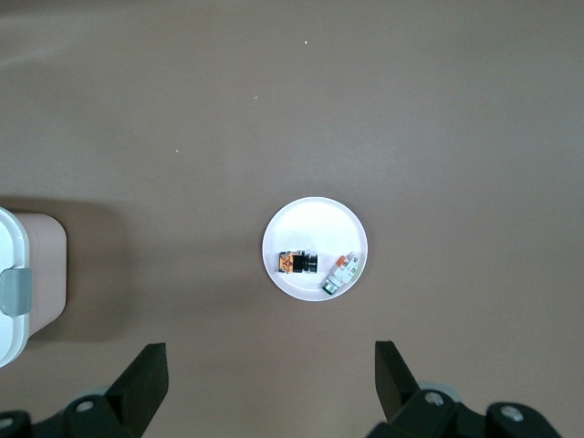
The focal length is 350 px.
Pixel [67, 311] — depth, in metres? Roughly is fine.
0.64 metres
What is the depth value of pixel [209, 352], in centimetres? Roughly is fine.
65 centimetres
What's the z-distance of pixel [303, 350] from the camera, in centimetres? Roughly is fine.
65 centimetres
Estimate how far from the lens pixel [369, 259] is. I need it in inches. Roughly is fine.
25 inches
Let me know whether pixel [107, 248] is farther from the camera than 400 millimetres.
Yes
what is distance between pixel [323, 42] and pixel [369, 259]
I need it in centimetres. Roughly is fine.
39 centimetres
